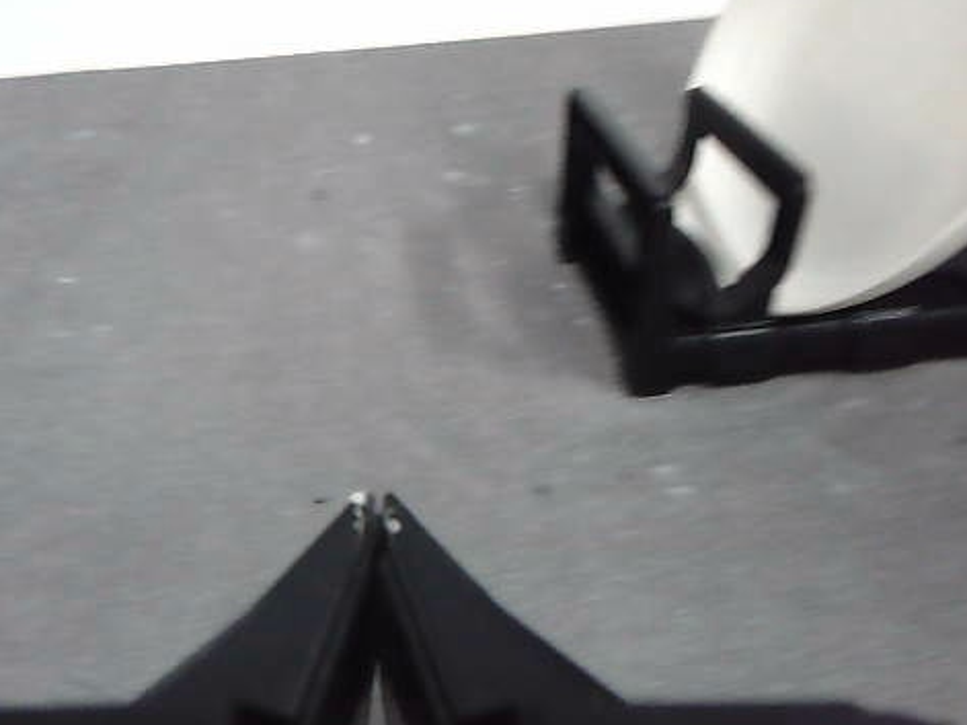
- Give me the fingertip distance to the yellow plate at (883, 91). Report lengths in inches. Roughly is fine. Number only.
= 13
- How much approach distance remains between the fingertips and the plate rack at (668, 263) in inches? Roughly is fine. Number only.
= 8
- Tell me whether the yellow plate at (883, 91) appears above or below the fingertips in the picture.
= above
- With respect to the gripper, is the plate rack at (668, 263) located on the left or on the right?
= right
